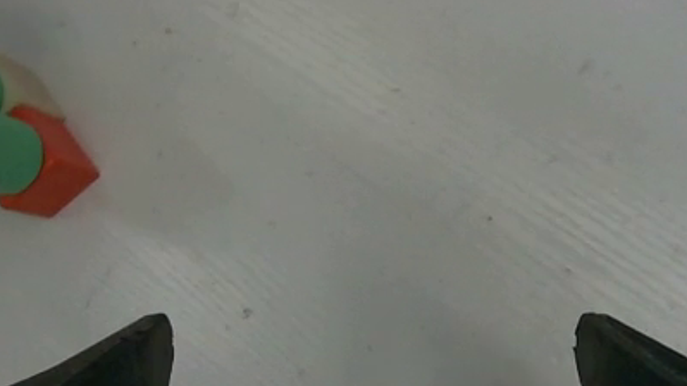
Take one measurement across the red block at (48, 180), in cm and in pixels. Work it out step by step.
Physical size ≈ 4.0 cm
Edge pixels: (43, 216), (57, 119)
Apparent size = √((57 - 43)² + (216 - 119)²) = 98 px
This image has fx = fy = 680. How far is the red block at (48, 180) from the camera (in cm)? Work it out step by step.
Distance = focal length · physical size / apparent size = 680 · 4.0 / 98 = 27.8 cm
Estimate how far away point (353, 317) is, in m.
0.255
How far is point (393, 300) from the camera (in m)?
0.253
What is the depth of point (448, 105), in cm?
25.8
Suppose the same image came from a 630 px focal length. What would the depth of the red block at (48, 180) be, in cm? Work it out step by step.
Distance = focal length · physical size / apparent size = 630 · 4.0 / 98 = 25.7 cm
